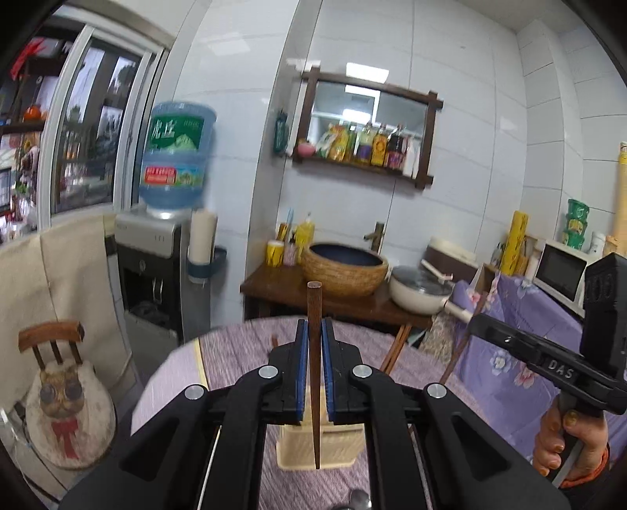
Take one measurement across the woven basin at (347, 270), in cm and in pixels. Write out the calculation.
Physical size: about 33.8 cm
Edges: (302, 261), (383, 279)
Size in the image = sqrt((383 - 302)^2 + (279 - 261)^2) = 83 px
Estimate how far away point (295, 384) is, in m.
0.07
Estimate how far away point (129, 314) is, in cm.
76.5
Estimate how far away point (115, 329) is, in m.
0.73
